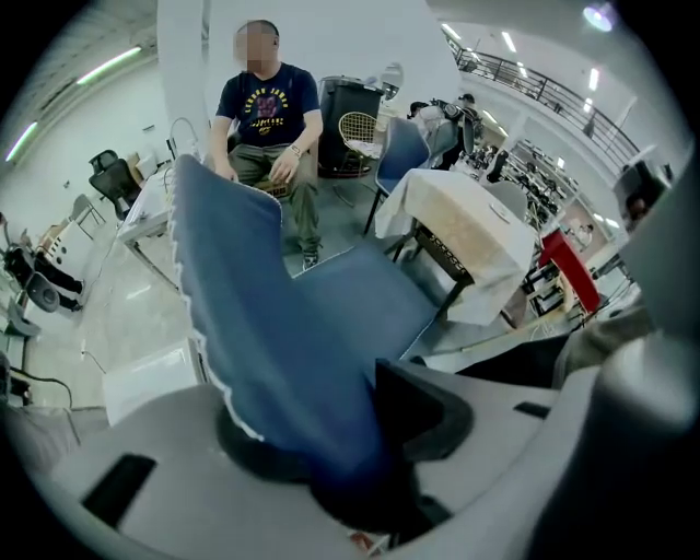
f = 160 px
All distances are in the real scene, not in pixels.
spatial distance pixel x=481, y=173 to pixel x=306, y=221: 433.8cm.
farther target (pixel x=481, y=173, pixel x=306, y=221): Pixel x=481, y=173.
viewer distance to pixel x=392, y=291: 52.1cm.
camera-to-pixel x=394, y=365 distance: 8.3cm.
estimated 3D distance, pixel x=392, y=291 to pixel x=394, y=365: 45.4cm.
